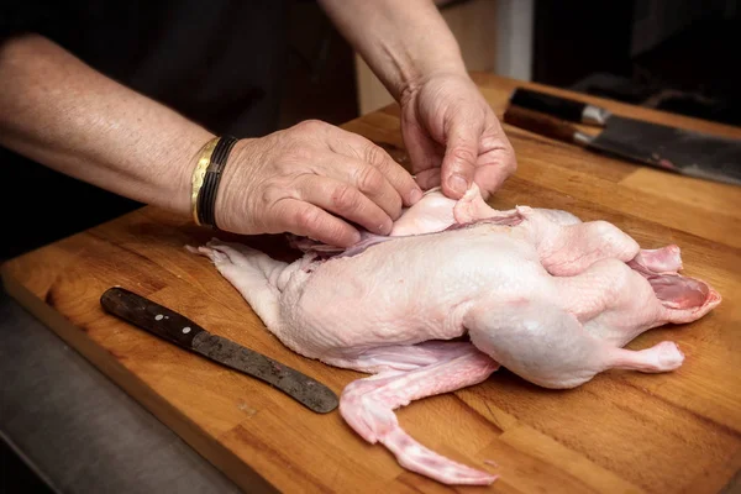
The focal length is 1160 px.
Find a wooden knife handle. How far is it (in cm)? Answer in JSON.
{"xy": [151, 316], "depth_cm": 81.3}
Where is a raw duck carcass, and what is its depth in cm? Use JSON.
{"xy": [471, 294], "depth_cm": 74.9}
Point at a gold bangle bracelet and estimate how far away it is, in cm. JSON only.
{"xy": [200, 174], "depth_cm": 83.8}
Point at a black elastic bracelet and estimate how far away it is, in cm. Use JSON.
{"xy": [214, 180], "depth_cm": 83.7}
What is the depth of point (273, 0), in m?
1.037
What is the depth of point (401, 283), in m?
0.763
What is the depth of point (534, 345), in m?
0.719
